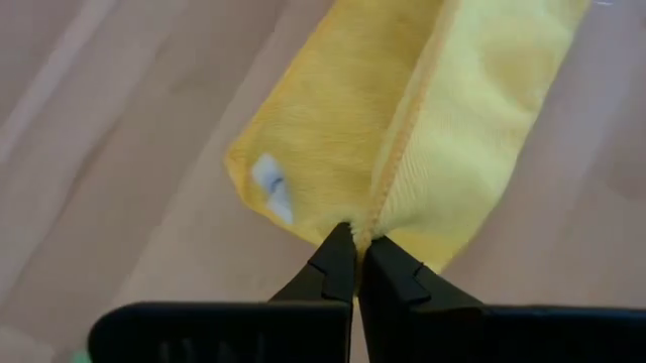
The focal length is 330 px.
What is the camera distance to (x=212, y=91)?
190 millimetres

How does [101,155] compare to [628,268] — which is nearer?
[101,155]

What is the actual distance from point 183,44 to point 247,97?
47mm

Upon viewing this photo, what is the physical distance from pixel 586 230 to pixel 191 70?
28.5 centimetres

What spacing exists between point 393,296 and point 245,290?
0.146m

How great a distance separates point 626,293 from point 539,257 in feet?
0.251

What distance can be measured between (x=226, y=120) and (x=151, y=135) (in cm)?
4.2

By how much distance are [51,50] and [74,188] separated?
0.250ft

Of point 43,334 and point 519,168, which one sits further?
point 519,168

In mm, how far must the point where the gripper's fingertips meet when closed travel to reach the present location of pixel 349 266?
35

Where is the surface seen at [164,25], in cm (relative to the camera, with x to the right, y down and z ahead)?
(-9.4, -9.2, 18.7)

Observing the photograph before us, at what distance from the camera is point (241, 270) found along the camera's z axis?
19.1 centimetres

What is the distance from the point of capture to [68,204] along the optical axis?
177mm

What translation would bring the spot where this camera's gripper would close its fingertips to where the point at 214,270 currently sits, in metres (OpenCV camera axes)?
(-0.075, 0.031, 0.079)

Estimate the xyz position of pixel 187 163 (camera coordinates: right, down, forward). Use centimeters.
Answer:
(-8.0, -1.2, 18.7)

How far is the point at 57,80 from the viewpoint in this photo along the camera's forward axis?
0.581ft

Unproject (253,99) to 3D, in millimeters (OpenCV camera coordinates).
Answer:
(-43, -51, 194)

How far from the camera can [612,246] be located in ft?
0.764

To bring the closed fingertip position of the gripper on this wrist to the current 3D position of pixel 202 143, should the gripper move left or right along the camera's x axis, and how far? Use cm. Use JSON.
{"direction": "left", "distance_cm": 8.2}

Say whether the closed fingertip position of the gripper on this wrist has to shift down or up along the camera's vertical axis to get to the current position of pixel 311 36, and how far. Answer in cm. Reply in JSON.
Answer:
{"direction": "up", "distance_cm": 10.2}

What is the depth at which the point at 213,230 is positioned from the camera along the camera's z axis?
7.44 inches

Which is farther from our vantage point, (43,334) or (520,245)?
(520,245)

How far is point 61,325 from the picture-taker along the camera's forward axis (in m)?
0.175

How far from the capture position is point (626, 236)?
235 mm

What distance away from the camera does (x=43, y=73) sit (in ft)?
0.577
